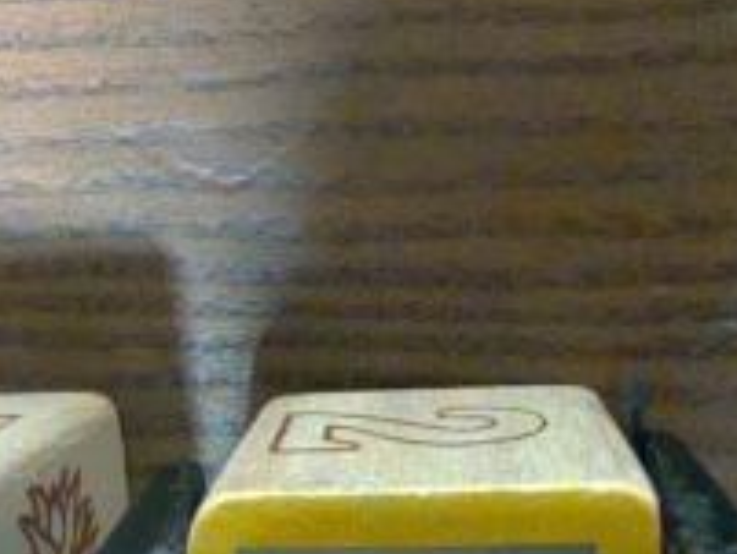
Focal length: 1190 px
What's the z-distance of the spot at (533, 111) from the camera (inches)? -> Approximately 4.0 in.
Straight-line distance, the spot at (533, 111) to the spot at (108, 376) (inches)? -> Roughly 1.8 in in a straight line.
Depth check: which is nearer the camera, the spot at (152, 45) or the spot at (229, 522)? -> Closer: the spot at (229, 522)
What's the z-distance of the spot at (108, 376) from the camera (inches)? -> Roughly 4.4 in from the viewpoint.
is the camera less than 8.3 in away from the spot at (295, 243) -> yep
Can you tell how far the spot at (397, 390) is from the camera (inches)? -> That's 4.2 in.
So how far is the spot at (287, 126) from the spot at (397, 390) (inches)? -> About 1.0 in, straight-line.
